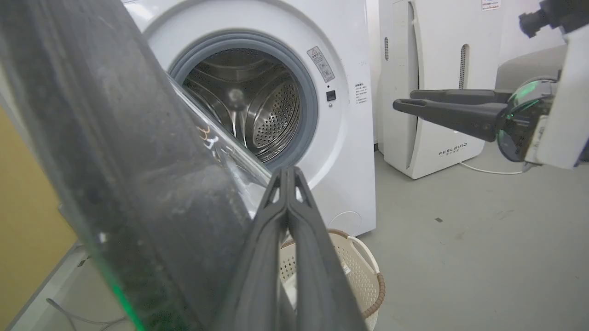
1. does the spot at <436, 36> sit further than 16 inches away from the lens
yes
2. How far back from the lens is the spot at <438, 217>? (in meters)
Depth: 0.747 meters.
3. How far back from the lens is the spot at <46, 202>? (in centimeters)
I'd say 82.0 centimeters.
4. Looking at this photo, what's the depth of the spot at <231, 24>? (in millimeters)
418 millimeters or so.
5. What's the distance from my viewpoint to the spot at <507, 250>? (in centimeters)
About 58.9 centimeters.
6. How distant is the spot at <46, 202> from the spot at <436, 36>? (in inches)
approx 59.3 inches
